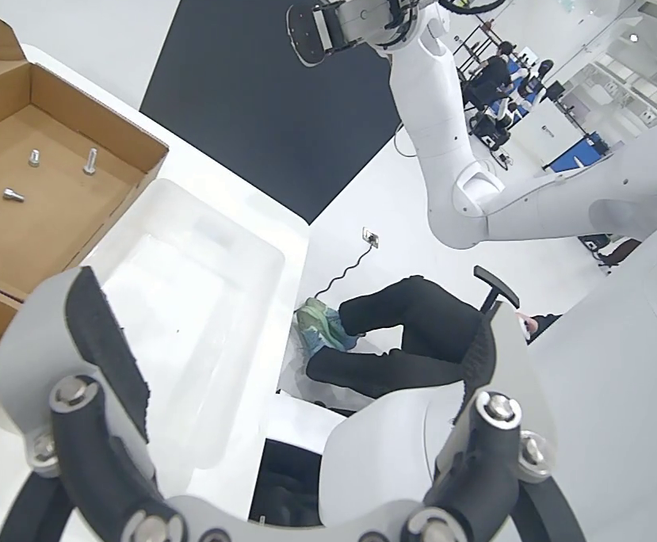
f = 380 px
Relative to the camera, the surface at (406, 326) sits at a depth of one hundred thirty-three centimetres.
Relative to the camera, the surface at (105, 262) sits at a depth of forty-five centimetres.
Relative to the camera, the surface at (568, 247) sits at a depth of four hundred thirty-nine centimetres.
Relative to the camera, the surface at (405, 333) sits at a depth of one hundred thirty-four centimetres.
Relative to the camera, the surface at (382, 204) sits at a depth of two hundred eighty-three centimetres.
